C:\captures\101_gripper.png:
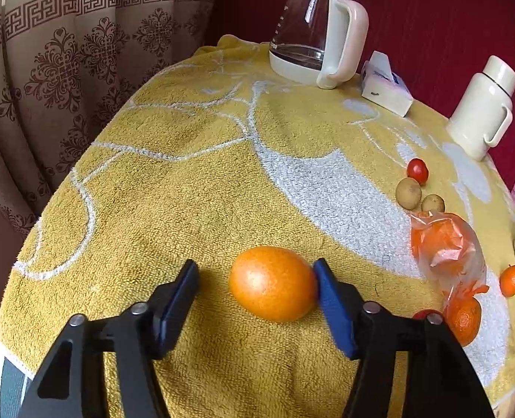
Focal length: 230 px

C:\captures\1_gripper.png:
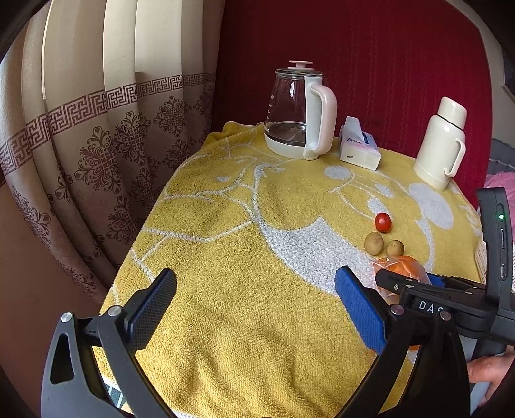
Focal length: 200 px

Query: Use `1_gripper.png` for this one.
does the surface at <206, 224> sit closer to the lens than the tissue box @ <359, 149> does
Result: yes
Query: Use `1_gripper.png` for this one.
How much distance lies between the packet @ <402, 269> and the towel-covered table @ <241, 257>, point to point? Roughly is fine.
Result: 18 centimeters
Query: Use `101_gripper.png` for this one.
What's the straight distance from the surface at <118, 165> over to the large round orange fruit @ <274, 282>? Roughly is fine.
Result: 15 centimeters
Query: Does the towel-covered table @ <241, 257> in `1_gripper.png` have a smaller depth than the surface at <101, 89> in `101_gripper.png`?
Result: yes
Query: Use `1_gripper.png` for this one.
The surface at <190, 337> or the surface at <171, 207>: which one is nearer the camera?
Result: the surface at <190, 337>
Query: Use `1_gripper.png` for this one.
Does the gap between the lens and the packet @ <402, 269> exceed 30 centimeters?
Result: no
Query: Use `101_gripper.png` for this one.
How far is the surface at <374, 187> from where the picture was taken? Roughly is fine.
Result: 20 centimeters
